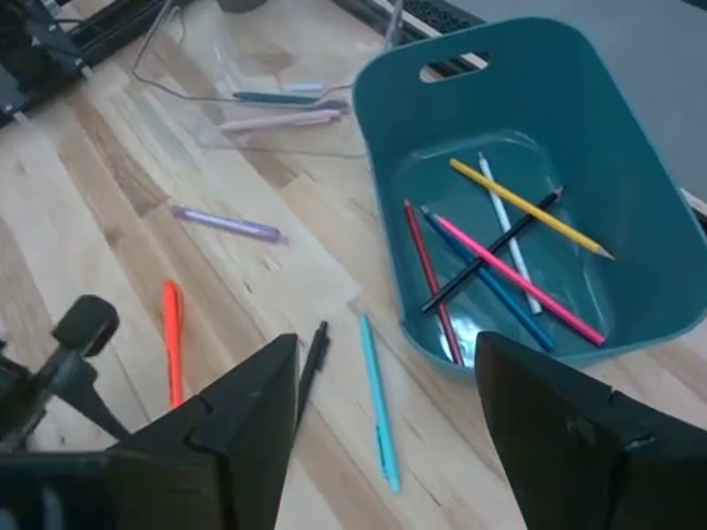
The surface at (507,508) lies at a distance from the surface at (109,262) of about 440 millimetres.
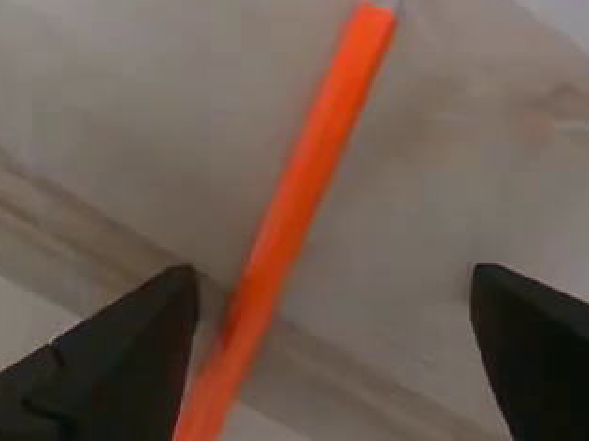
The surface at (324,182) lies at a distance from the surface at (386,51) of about 24 millimetres.
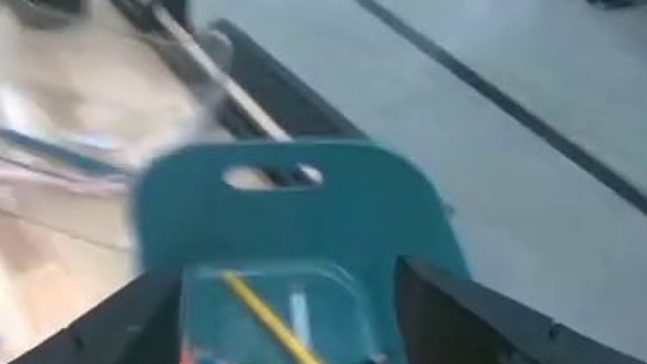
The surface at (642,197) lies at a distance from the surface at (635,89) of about 562 millimetres.
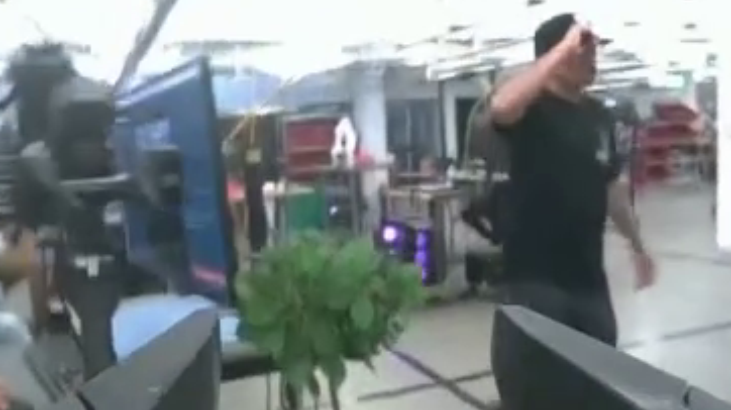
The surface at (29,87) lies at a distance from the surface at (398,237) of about 5187 millimetres.
